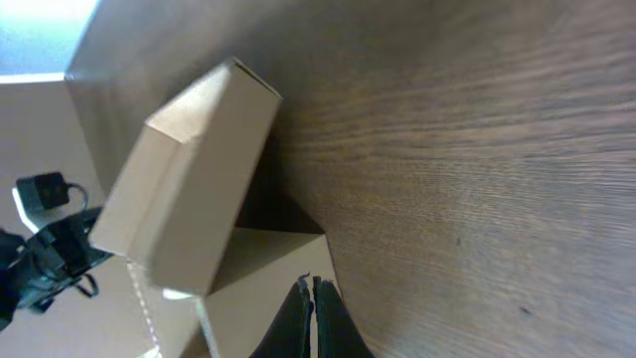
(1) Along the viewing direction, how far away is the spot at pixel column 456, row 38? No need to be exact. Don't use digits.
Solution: fourteen centimetres
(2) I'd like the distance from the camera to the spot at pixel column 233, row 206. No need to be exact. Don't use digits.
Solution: eighteen centimetres
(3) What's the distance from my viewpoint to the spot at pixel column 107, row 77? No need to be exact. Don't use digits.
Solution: fifty-seven centimetres
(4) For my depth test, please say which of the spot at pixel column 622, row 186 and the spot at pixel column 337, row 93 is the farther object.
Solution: the spot at pixel column 337, row 93
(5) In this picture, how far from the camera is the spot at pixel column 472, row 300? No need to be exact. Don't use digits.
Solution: seventeen centimetres
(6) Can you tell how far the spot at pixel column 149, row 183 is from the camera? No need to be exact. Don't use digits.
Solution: thirty-three centimetres
